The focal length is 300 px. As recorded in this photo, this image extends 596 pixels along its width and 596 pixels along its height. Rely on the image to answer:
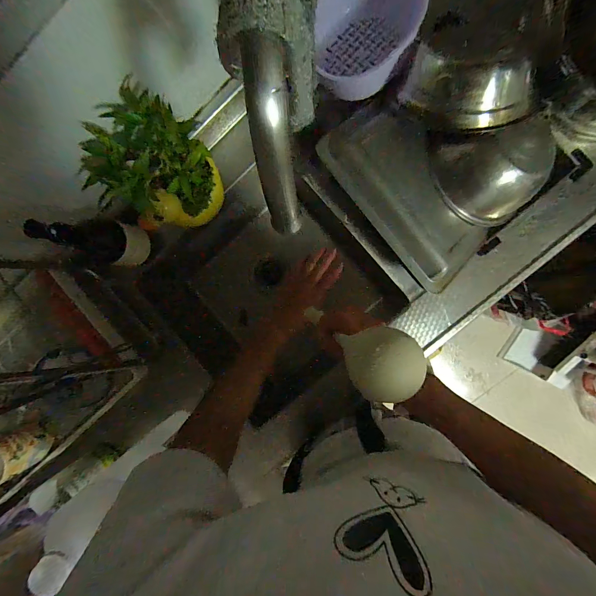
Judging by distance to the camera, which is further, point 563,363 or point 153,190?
point 563,363

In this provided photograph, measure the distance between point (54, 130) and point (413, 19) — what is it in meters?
0.523

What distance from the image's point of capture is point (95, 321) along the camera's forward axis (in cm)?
51.6

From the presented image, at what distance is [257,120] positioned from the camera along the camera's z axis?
0.174 m

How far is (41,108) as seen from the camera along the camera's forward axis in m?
0.379

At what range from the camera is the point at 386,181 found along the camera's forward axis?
455 mm

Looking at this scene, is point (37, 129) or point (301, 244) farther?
point (301, 244)

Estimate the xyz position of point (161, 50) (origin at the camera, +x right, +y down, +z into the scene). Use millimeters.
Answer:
(-177, -323, 392)

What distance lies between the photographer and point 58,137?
0.408m

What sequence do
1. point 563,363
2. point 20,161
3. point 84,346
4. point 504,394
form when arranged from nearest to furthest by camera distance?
1. point 20,161
2. point 84,346
3. point 563,363
4. point 504,394

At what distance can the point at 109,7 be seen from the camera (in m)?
0.341

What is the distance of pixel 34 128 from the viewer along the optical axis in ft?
1.243

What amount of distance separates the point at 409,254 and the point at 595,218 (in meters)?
0.332

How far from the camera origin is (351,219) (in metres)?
0.544

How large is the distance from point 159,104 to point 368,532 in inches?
19.63

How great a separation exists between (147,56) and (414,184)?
0.400 m

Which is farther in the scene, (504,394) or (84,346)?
(504,394)

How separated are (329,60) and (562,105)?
0.383 meters

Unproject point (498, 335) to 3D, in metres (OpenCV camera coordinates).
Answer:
(0.853, 0.161, 1.283)

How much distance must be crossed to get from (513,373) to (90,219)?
61.34 inches

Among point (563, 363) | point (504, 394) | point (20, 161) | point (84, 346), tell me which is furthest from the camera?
point (504, 394)

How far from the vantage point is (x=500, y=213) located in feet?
1.577

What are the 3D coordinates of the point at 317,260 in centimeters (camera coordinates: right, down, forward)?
(3.8, -7.4, 58.8)
